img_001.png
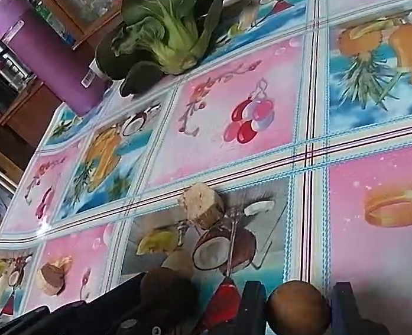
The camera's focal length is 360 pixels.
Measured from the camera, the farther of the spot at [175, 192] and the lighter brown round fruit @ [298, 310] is the spot at [175, 192].
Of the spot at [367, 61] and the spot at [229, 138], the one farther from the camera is the spot at [229, 138].
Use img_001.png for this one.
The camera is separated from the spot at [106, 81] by 20.9 inches.
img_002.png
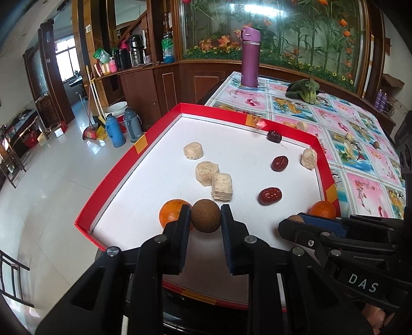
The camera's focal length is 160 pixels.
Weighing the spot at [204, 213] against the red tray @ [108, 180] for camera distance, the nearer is the spot at [204, 213].
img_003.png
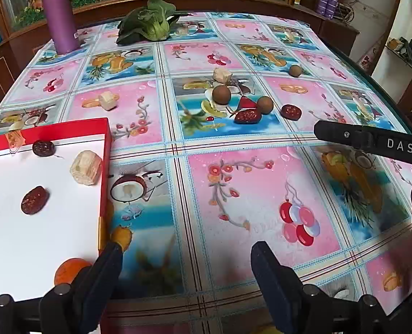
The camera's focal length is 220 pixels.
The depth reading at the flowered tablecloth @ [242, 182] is 8.0 inches.
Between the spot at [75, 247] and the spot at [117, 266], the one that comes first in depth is the spot at [117, 266].
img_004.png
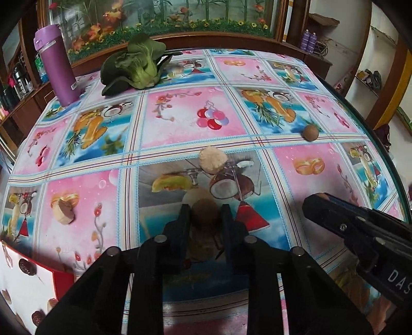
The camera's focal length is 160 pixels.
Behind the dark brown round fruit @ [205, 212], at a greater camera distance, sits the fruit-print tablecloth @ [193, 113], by 3.3 inches.
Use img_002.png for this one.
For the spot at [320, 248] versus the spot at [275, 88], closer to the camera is the spot at [320, 248].
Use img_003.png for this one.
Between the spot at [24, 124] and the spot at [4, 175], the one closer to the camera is the spot at [4, 175].
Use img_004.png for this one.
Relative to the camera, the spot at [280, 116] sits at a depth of 8.0 inches.
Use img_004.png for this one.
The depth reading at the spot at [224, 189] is 5.5 inches.
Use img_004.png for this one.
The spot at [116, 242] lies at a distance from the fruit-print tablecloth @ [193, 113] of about 6.8 inches.
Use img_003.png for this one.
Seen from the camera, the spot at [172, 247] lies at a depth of 6.3 inches.
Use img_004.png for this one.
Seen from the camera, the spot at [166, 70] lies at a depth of 11.4 inches.
